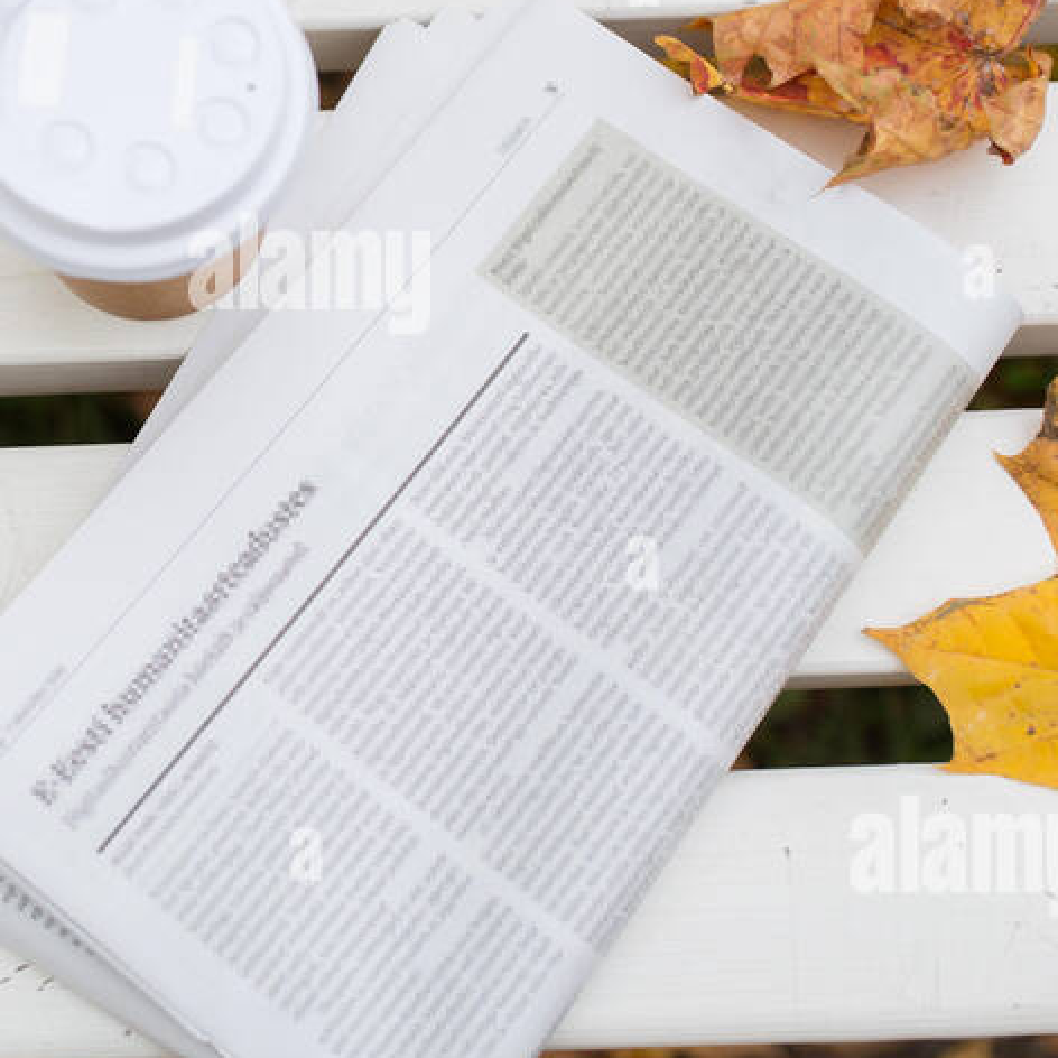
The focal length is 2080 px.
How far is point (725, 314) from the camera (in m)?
0.576
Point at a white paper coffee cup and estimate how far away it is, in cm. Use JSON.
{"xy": [126, 110], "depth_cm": 49.7}
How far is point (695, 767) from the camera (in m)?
0.554
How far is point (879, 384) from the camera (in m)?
0.570
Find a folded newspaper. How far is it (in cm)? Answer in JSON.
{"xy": [438, 586], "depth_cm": 56.2}
